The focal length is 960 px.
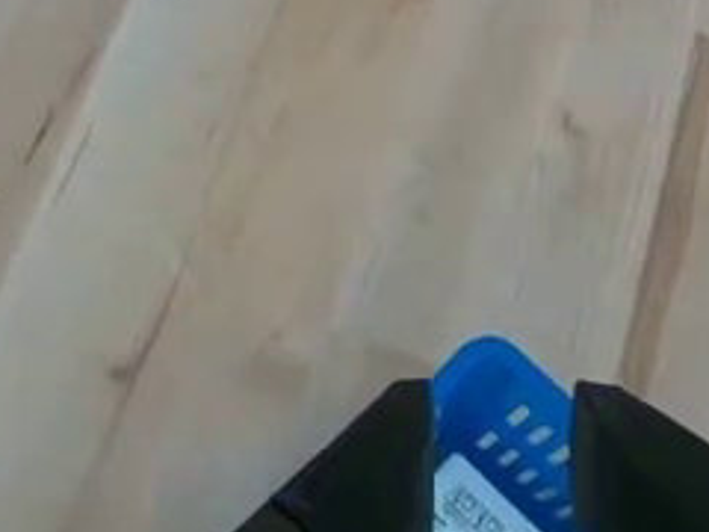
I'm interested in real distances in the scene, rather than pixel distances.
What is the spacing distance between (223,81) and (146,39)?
28 mm

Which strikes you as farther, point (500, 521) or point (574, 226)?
point (574, 226)

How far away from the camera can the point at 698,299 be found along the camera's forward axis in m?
0.292

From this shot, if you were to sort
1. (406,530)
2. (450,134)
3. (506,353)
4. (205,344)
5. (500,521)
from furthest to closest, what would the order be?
1. (450,134)
2. (205,344)
3. (500,521)
4. (506,353)
5. (406,530)

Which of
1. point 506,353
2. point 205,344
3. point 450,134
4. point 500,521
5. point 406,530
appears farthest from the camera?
point 450,134

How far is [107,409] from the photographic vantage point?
0.277 meters

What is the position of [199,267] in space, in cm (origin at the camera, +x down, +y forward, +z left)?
(0.0, 28.9, 4.5)

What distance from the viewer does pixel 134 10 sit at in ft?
1.015

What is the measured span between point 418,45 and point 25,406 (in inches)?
6.35

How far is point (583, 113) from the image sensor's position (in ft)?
1.007

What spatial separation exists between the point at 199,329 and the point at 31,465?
0.191 ft

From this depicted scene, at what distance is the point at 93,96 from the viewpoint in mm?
301

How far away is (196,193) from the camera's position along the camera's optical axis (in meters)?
0.294

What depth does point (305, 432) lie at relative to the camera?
27.7 cm

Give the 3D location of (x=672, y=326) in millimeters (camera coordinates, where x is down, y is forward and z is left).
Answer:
(19, 289, -98)

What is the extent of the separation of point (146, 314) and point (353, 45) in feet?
0.350

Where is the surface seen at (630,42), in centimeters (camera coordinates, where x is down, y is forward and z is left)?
(-7.5, 31.5, -9.3)

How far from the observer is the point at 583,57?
313 millimetres

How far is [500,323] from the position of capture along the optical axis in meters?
0.288

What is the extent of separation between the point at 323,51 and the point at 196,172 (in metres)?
0.057

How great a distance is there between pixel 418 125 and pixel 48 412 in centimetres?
13.8

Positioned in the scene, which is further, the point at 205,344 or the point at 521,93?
the point at 521,93

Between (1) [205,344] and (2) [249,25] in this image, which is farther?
(2) [249,25]
